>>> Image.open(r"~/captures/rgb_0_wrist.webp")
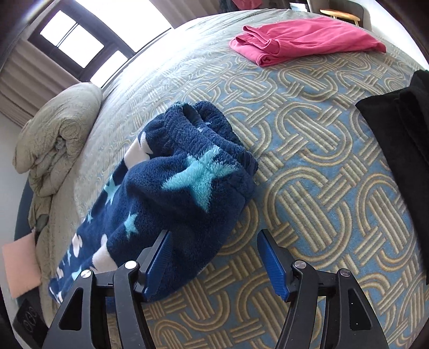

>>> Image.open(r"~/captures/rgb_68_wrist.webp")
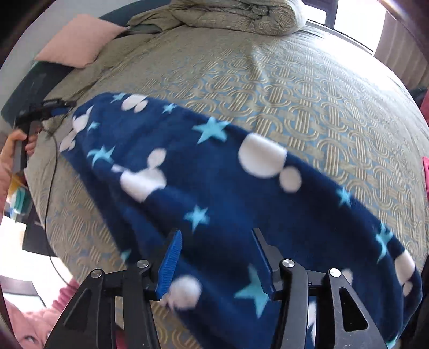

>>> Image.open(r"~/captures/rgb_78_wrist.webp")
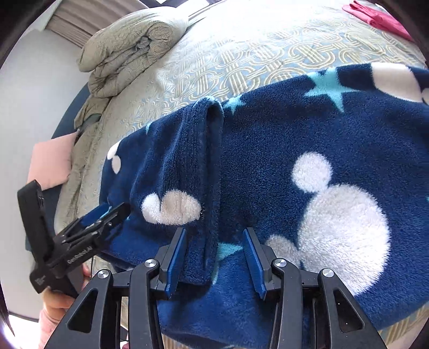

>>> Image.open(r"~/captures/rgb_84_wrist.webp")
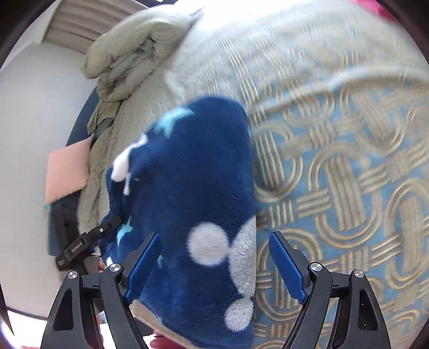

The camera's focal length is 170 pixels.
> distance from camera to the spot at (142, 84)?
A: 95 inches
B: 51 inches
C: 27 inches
C: 27 inches
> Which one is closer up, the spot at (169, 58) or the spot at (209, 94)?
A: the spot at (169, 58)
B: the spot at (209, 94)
B: the spot at (209, 94)
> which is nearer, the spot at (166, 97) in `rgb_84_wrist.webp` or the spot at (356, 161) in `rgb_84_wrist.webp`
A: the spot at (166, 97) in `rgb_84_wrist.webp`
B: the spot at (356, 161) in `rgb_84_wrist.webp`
B: the spot at (356, 161) in `rgb_84_wrist.webp`
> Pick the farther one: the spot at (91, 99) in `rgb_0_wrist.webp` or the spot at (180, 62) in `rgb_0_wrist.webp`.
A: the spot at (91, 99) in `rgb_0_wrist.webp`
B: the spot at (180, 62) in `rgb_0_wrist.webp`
A: the spot at (91, 99) in `rgb_0_wrist.webp`
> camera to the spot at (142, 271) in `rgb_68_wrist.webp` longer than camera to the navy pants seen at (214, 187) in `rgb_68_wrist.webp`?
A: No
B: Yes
A: No
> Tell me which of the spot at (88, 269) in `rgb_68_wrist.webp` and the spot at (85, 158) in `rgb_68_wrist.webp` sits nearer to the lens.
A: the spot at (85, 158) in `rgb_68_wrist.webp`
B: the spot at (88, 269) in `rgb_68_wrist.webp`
B: the spot at (88, 269) in `rgb_68_wrist.webp`
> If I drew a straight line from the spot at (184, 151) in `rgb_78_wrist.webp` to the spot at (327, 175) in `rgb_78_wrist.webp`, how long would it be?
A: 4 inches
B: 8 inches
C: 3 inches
A: 4 inches
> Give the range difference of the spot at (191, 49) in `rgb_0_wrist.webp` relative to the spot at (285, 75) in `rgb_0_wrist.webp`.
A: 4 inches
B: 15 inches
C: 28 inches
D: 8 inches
D: 8 inches
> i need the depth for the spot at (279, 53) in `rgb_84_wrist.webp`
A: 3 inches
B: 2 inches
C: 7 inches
C: 7 inches
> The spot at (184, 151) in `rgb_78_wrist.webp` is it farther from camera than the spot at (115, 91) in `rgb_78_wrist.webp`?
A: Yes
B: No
B: No
